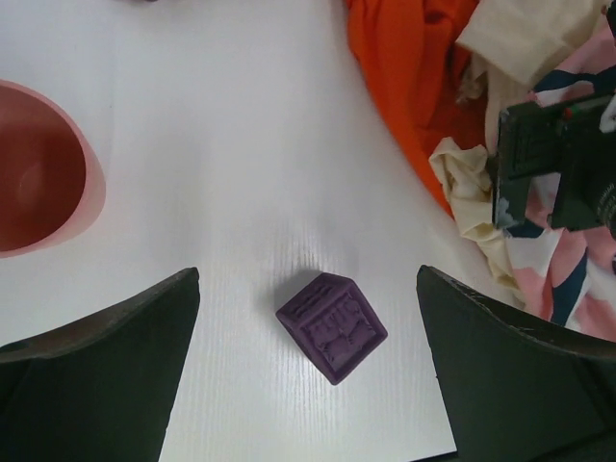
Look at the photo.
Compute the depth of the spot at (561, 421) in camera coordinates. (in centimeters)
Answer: It's roughly 6.4 centimeters from the lens.
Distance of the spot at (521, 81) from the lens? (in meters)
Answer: It's about 0.295 meters away.
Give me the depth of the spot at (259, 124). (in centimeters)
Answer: The camera is 30.3 centimeters from the spot at (259, 124).
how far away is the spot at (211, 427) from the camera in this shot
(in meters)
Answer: The spot at (211, 427) sits about 0.286 meters away.
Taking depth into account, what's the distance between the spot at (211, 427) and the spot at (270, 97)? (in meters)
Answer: It comes to 0.267 meters.
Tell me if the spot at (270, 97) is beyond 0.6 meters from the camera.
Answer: no
